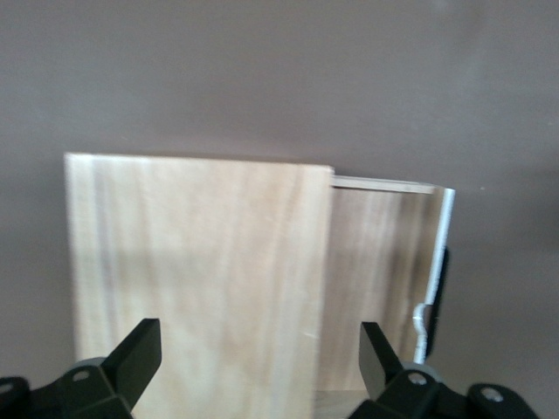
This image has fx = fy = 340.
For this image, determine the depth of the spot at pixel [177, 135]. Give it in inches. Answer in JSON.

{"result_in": 20.7}

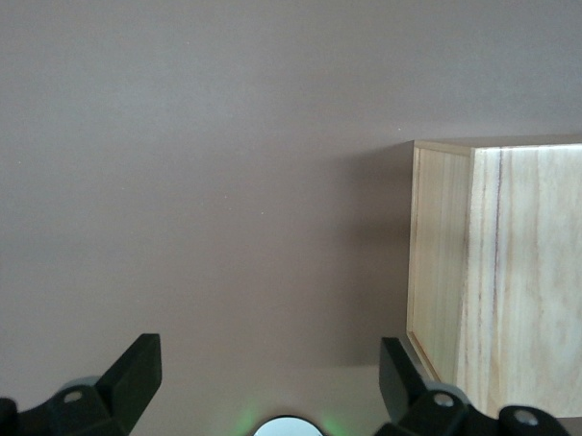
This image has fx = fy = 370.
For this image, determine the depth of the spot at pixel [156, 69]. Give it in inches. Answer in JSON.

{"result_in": 22.6}

